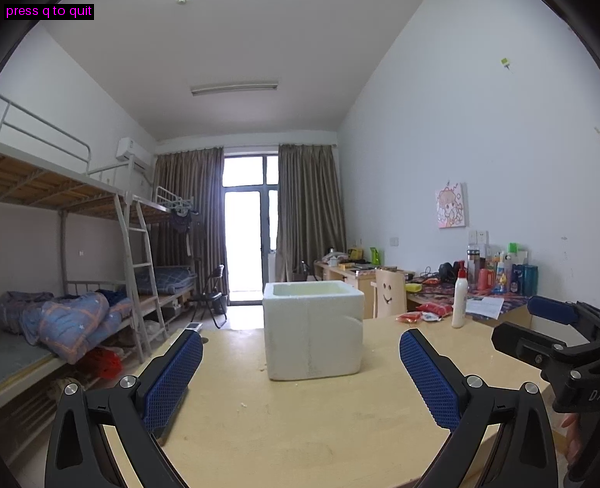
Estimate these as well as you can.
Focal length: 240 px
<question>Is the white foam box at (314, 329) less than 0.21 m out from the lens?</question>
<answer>no</answer>
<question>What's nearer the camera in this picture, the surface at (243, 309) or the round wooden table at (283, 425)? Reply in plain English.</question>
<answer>The round wooden table at (283, 425), by the look of it.</answer>
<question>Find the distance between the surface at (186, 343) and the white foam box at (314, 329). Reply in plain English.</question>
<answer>It's about 0.33 m.</answer>
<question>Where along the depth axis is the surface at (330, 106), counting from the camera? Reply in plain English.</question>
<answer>3.26 m.</answer>
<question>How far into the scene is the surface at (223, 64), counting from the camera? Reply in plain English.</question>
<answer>Estimated at 2.14 m.</answer>
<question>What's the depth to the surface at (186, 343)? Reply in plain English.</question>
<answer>Somewhere near 0.09 m.</answer>
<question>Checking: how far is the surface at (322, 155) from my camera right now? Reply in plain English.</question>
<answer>It's roughly 4.05 m from the lens.</answer>
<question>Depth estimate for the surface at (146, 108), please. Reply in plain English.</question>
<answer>Depth: 2.61 m.</answer>
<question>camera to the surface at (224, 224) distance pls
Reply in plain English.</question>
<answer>3.81 m.</answer>
